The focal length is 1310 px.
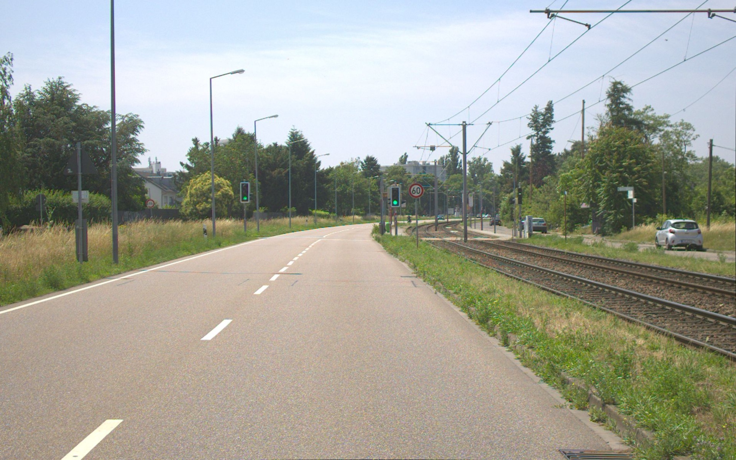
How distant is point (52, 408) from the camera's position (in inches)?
406

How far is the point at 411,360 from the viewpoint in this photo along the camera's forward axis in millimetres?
13920

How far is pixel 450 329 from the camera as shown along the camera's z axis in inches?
701

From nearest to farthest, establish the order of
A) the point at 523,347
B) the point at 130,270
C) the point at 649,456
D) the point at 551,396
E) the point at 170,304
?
the point at 649,456 → the point at 551,396 → the point at 523,347 → the point at 170,304 → the point at 130,270

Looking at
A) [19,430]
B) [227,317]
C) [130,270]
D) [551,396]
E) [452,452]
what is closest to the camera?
[452,452]

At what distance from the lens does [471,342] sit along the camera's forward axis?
626 inches

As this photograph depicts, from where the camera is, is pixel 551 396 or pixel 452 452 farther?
pixel 551 396

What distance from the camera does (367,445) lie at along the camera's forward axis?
344 inches

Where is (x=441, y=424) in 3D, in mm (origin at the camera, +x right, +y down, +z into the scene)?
(556, 1461, 9671)

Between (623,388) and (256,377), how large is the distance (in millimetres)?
3827

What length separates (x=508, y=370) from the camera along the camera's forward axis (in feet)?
43.2

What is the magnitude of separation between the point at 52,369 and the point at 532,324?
5645 millimetres

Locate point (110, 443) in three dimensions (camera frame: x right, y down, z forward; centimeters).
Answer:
(-170, 144, 875)

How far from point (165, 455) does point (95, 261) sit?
23.3m

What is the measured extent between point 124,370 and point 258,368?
4.27 ft

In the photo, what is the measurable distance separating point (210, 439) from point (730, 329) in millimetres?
14183

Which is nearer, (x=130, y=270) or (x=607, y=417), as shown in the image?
(x=607, y=417)

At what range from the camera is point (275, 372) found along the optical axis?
1277 centimetres

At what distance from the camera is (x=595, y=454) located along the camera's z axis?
27.9 ft

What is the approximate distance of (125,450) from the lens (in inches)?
335

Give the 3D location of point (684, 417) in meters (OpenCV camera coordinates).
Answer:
(2.17, 1.30, 8.92)

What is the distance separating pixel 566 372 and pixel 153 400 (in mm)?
3682

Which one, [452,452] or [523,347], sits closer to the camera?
[452,452]
